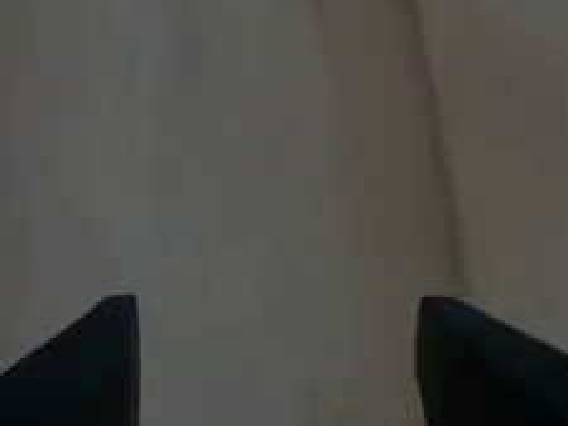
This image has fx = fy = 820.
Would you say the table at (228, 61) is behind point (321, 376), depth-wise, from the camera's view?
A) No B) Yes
B
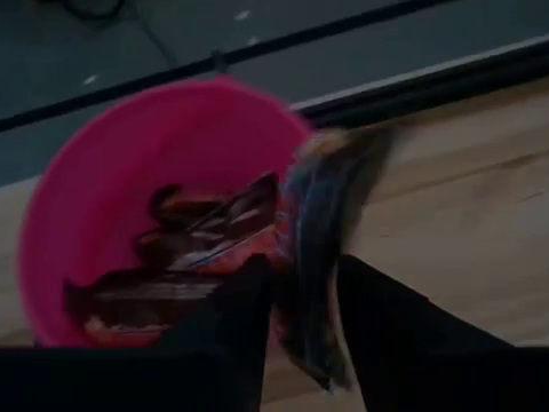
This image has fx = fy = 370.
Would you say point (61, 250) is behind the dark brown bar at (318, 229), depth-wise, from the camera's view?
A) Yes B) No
A
